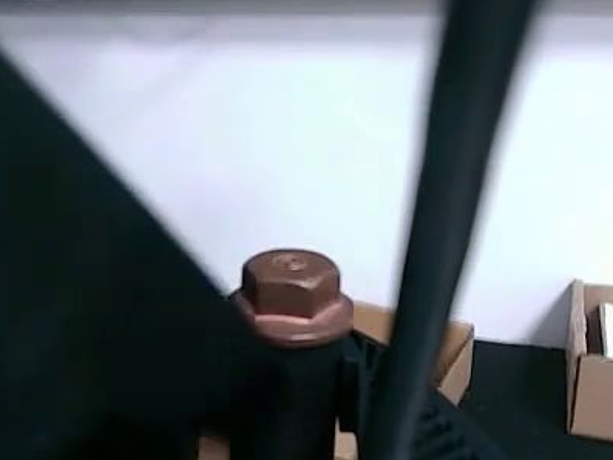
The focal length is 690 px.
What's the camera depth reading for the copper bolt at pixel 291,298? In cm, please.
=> The depth is 11.0 centimetres.
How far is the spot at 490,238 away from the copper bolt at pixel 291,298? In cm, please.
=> roughly 39.1 centimetres
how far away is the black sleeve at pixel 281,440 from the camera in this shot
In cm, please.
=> I'd say 11.6 centimetres.
